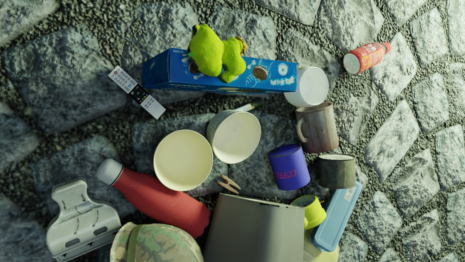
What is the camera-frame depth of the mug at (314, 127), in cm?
79.3
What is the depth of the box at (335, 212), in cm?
87.0
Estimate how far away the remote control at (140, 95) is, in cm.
65.3
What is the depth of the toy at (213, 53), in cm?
49.9
